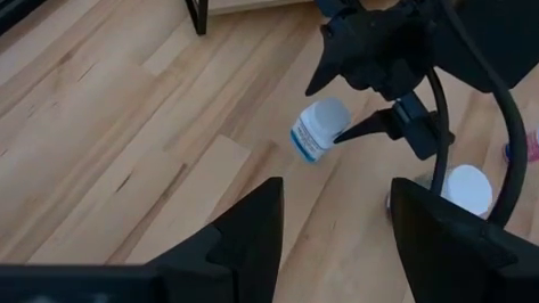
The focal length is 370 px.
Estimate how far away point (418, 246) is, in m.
0.09
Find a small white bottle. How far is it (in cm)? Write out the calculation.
Pixel: (324, 120)
Endpoints: (303, 111), (333, 140)
Size in pixels = √((333 − 303)² + (140 − 111)²) = 42 px
Actual size ≈ 4.4 cm
Depth = focal length × actual size / size in pixels = 370 × 4.4 / 42 = 38.8 cm
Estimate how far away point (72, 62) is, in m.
0.40
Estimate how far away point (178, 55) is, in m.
0.44
